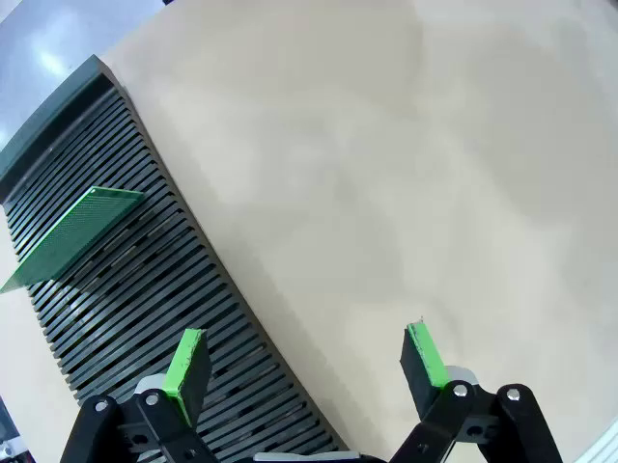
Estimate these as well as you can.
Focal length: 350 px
Need the camera-distance difference: the surface at (412, 223) minus the surface at (280, 422). Answer: About 3.2 cm.
depth of the surface at (158, 363) Answer: About 22.3 cm.
Please report the distance between the lens and the surface at (184, 256). Answer: About 23.3 cm.
please estimate depth for the surface at (404, 211) Answer: About 24.5 cm.
The surface at (294, 414) — depth? Answer: About 21.1 cm.
